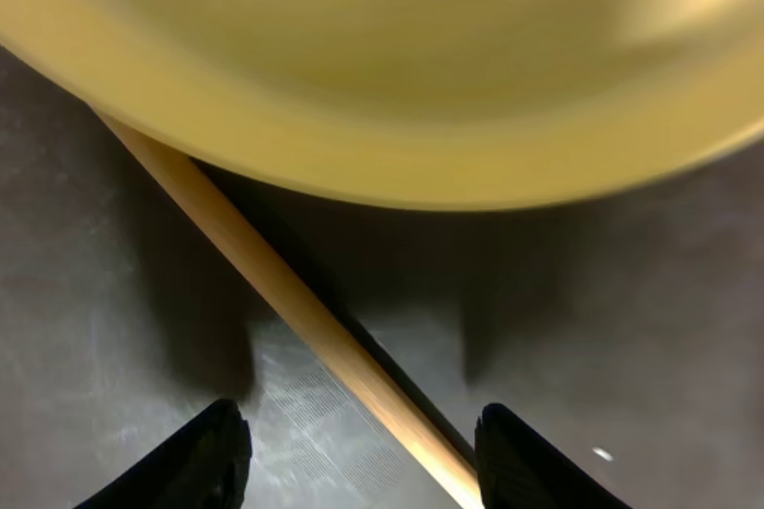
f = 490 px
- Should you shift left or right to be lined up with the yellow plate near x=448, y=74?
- Right.
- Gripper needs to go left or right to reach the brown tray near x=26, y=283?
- Left.
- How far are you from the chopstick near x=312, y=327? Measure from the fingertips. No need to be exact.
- 2 cm.
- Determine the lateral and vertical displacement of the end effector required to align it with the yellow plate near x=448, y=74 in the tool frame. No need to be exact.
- 2 cm right / 6 cm up.
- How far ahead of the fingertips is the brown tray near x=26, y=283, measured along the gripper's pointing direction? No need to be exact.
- 1 cm.
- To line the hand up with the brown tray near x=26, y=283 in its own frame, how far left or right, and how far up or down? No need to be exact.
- 6 cm left / 3 cm up.
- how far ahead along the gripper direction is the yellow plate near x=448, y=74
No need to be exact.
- 2 cm.
